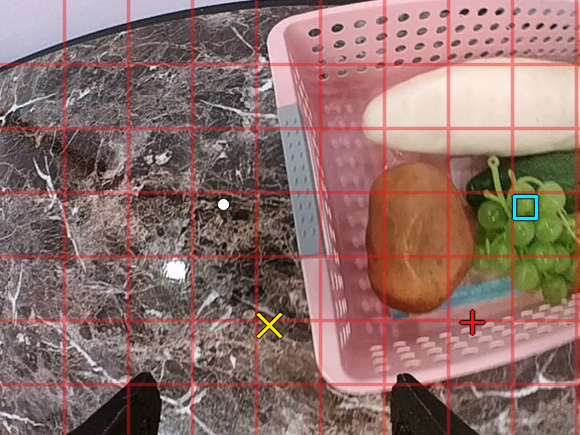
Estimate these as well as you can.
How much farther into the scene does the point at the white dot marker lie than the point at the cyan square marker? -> The additional distance from the camera to the point at the white dot marker, beyond the point at the cyan square marker, is 9.3 centimeters.
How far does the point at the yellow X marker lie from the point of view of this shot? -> The depth of the point at the yellow X marker is 23.0 centimeters.
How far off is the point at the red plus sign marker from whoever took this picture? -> Along the camera's viewing axis, the point at the red plus sign marker is 19.9 centimeters out.
